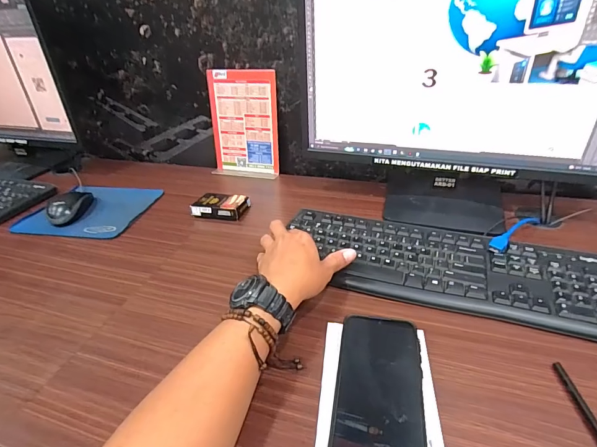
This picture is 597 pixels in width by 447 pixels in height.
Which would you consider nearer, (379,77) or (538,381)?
(538,381)

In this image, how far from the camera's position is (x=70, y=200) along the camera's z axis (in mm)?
650

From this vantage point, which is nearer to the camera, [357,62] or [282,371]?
[282,371]

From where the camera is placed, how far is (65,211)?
25.13 inches

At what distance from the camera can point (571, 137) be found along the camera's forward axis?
0.50 meters

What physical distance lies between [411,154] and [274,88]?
1.018 feet

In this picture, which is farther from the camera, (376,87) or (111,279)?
(376,87)

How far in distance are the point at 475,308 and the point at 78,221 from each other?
650 mm

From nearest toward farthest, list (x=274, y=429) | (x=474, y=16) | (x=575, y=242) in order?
(x=274, y=429) → (x=474, y=16) → (x=575, y=242)

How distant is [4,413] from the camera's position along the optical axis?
0.35 meters

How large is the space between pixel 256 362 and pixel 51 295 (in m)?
0.34

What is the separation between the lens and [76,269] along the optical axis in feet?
1.71

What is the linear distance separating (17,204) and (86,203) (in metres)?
0.16

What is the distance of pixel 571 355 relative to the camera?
1.178 ft

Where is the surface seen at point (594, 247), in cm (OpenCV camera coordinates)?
(43.9, 3.6, 52.2)

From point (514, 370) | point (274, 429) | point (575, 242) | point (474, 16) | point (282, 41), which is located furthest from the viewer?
point (282, 41)

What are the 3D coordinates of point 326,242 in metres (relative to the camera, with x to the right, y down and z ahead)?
(0.041, 0.028, 0.520)

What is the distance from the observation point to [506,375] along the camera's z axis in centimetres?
34.8

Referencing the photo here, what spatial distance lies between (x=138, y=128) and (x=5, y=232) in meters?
0.37

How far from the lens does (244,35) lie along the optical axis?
0.68 metres

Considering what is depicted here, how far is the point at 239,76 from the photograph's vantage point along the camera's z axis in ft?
2.37

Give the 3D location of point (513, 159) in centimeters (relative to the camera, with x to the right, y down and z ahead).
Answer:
(32.7, -9.7, 53.7)

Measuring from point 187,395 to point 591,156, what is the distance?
1.951 feet
